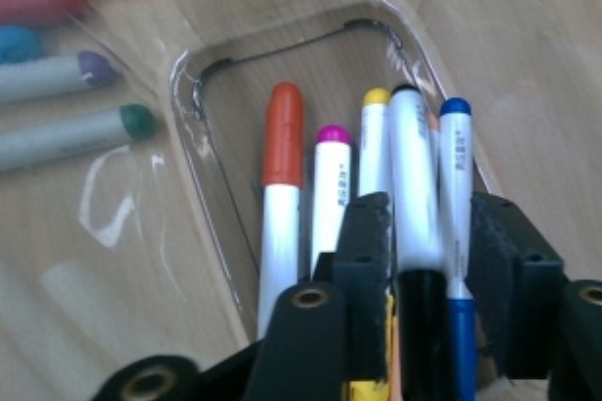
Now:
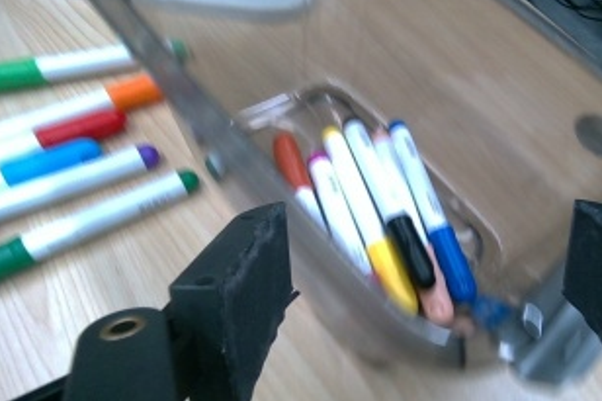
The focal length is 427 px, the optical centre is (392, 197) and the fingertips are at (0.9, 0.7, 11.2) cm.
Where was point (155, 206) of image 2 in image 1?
[82, 148]
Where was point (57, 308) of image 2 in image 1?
out of view
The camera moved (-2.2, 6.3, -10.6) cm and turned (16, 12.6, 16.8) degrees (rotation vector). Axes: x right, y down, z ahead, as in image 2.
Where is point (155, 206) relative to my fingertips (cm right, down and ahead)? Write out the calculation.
Match in image 1: (82, 148)
Lens distortion: small
With the camera's turn undone = (82, 148) rotated by (-16, -12.6, -16.8) degrees = (-92, 404)
Disparity in x = -92 - 155 = -247 px
Pixels from centre = -92 - 392 = -484 px
Depth = (focal length · move right - pixels from centre · move ahead) / disparity = (427 · (-2.2) - (-484) · (-10.6)) / (-247) = (-939.4 - 5130.4) / (-247) = -6069.8 / (-247) = 24.6 cm
Right of the camera = (x - centre x) · depth / focal length = (155 - 392) · 24.6 / 427 = -13.7 cm
Down from the camera = (y - centre y) · depth / focal length = (206 - 197) · 24.6 / 427 = 0.5 cm
From the fingertips = (right, down, depth) - fingertips = (-13.7, 0.5, 24.6) - (0.9, 0.7, 11.2) = (-14.6, -0.2, 13.4) cm
Between the fingers? no
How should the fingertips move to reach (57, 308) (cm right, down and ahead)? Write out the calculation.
Match in image 1: out of view, so can't triangulate
Depth ≈ 21.7 cm
Right of the camera ≈ -17.2 cm
Down from the camera ≈ 5.7 cm
From the fingertips = (right, down, depth) - fingertips = (-17.2, 5.7, 21.7) - (0.9, 0.7, 11.2) = (-18.1, 5.0, 10.5) cm
Between the fingers? no
